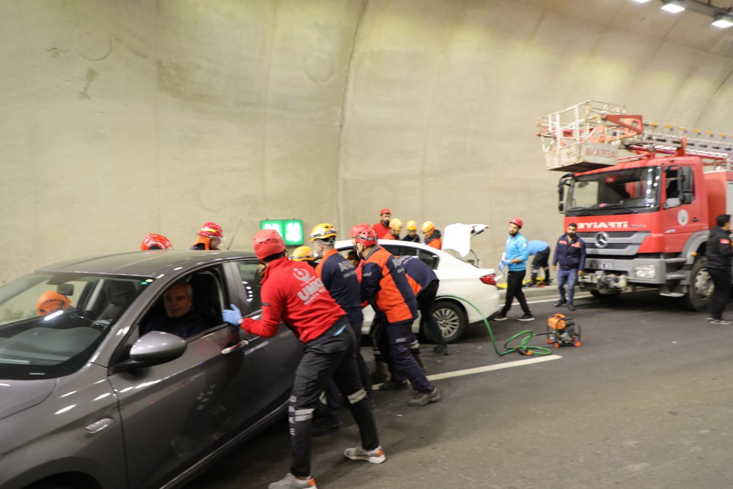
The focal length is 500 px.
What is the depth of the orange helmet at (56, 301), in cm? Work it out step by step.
Opposite edges: (35, 310), (71, 300)
Physical size ≈ 23.6 cm
Size in pixels = √((71 − 35)² + (310 − 300)²) = 37 px
Depth = focal length × physical size ÷ size in pixels = 500 × 23.6 ÷ 37 = 318.9 cm
